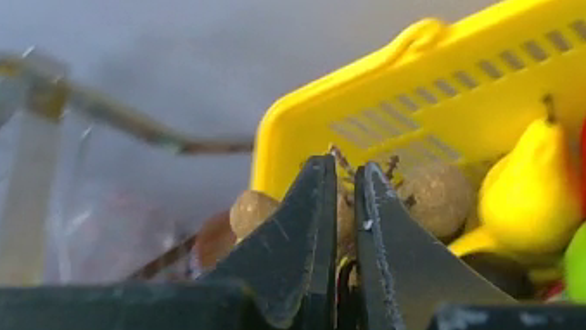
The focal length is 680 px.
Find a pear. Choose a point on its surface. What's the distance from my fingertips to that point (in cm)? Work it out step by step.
Where the fingertips would meet: at (347, 172), depth ≈ 14.9 cm
Pear: at (535, 194), depth ≈ 43.6 cm
Forward = object depth - fingertip depth = 43.6 - 14.9 = 28.7 cm
Right of the fingertips ≈ 11.7 cm
Down from the fingertips ≈ 4.9 cm
Straight-line distance = √(forward² + right² + down²) = √(28.7² + 11.7² + 4.9²) = 31.4 cm
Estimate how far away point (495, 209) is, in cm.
45.5
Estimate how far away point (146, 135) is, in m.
0.532
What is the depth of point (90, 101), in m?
0.496
